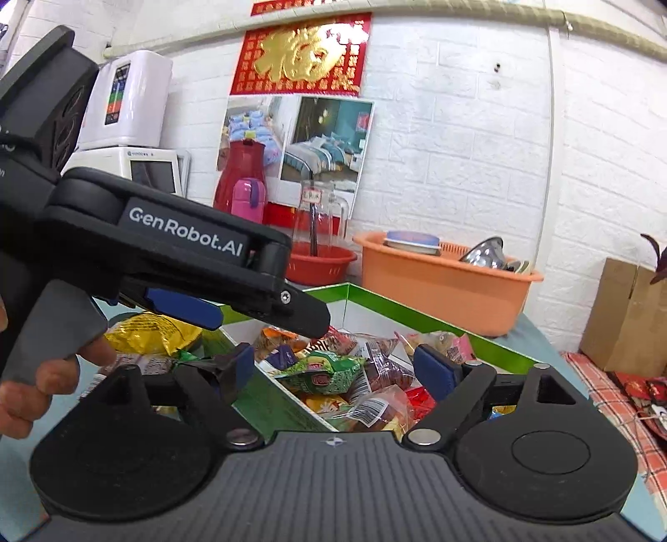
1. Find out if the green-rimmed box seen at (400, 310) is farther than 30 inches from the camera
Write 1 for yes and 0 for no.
0
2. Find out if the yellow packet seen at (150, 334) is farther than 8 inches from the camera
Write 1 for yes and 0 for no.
1
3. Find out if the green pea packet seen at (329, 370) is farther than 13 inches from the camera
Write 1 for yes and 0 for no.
0
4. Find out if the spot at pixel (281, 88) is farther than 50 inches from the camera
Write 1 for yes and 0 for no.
0
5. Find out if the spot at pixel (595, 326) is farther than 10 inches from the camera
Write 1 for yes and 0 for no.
1
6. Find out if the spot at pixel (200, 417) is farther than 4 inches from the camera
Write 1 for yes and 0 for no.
0
